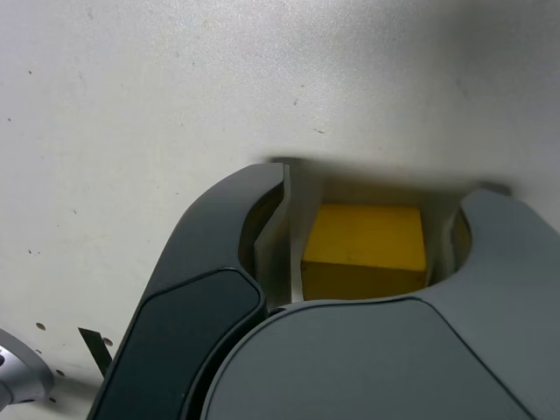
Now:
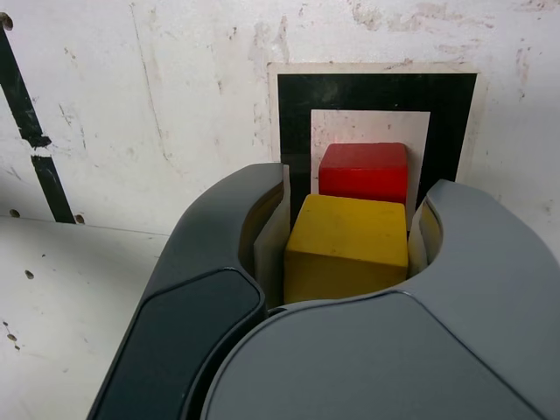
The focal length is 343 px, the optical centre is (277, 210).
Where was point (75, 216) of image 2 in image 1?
out of view
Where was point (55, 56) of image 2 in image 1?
hidden
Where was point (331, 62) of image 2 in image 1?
out of view
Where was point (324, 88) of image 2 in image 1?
out of view
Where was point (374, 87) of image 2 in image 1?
out of view
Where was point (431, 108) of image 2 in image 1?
out of view
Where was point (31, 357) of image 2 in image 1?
out of view
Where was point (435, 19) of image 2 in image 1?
out of view
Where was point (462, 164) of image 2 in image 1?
out of view
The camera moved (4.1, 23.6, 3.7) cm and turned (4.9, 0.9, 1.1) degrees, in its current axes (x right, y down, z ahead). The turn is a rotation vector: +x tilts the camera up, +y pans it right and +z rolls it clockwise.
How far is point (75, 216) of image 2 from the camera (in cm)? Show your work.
Same point in image 1: out of view, so can't triangulate
Estimated depth ≈ 26.7 cm
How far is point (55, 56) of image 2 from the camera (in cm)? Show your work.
Same point in image 1: hidden, so can't triangulate
Estimated depth ≈ 20.8 cm
